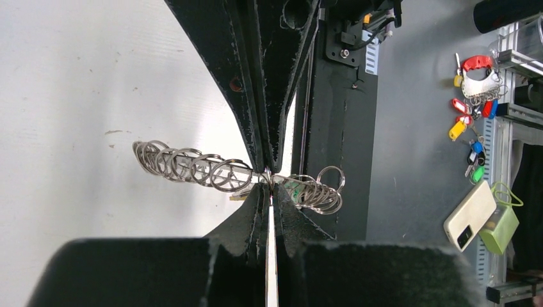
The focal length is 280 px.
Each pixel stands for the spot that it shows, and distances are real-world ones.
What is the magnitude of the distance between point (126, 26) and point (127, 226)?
9.16 inches

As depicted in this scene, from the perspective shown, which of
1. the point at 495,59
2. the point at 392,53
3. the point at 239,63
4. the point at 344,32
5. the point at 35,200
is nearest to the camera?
the point at 239,63

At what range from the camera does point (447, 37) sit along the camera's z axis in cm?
56.9

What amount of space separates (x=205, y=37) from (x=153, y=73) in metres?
0.28

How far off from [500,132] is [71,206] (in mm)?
838

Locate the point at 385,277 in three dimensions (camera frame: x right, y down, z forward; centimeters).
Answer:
(1.2, 1.4, 3.1)

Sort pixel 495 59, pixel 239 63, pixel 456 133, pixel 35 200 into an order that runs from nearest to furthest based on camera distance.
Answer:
pixel 239 63 → pixel 35 200 → pixel 456 133 → pixel 495 59

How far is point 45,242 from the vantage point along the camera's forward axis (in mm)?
287

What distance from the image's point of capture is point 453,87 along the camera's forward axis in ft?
1.89

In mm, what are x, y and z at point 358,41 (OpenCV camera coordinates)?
(139, -188, 457)

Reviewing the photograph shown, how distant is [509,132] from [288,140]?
23.68 inches

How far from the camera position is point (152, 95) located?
332 mm

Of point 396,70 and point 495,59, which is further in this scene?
point 495,59

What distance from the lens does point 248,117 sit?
0.11 metres

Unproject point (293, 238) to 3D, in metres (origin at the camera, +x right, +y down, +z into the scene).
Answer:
(0.005, 0.023, 0.076)

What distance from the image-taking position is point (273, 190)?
0.13 meters

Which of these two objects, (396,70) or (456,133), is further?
(456,133)

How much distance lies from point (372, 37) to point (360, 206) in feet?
0.92

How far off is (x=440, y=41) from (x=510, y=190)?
0.40 meters

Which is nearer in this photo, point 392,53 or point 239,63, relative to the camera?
point 239,63

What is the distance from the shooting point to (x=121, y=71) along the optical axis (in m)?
0.32

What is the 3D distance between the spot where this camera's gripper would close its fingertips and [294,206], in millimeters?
43

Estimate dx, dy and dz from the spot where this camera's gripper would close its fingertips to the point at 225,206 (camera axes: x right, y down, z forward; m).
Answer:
(-0.064, 0.049, 0.220)

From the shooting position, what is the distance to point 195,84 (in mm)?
353

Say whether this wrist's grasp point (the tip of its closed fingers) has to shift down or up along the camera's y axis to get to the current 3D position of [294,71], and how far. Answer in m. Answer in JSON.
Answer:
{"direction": "up", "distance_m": 0.047}

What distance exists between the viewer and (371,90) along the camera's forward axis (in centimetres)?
47.8

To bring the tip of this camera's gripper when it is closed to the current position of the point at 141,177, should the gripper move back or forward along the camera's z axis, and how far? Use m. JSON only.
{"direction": "forward", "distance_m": 0.177}
